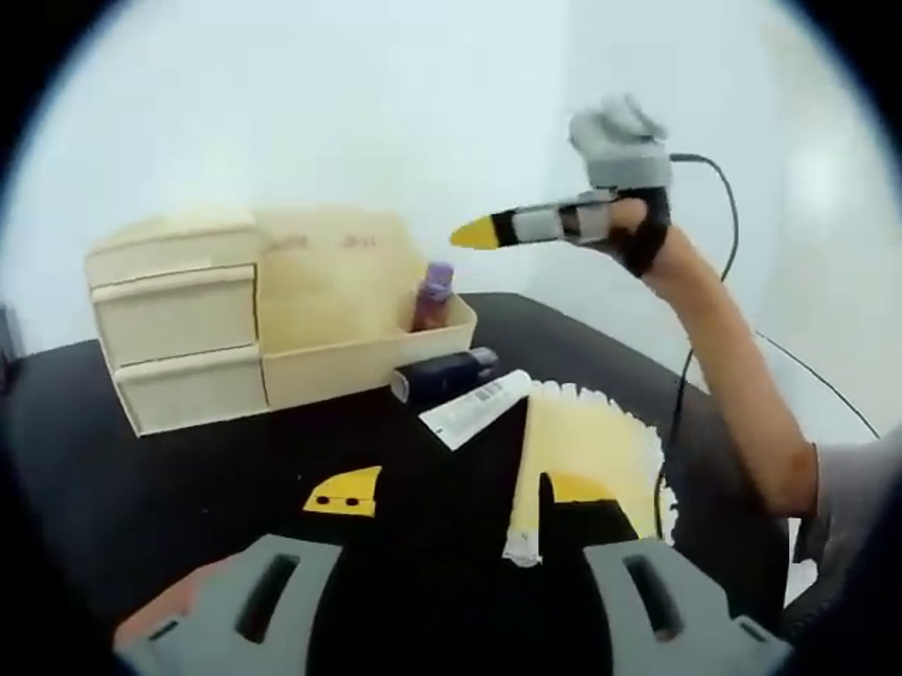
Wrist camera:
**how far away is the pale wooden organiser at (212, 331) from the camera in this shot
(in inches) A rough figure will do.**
The camera is 6 inches from the pale wooden organiser at (212, 331).

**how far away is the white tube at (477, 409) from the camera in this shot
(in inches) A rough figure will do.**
The camera is 10 inches from the white tube at (477, 409).

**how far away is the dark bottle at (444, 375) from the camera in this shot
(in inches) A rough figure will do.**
The camera is 11 inches from the dark bottle at (444, 375).

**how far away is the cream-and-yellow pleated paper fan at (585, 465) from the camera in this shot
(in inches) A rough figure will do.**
The camera is 8 inches from the cream-and-yellow pleated paper fan at (585, 465).

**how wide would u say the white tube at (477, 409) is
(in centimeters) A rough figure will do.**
Close to 3 centimeters.

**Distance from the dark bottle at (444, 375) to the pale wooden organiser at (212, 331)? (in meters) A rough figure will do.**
Somewhere around 0.20 meters.

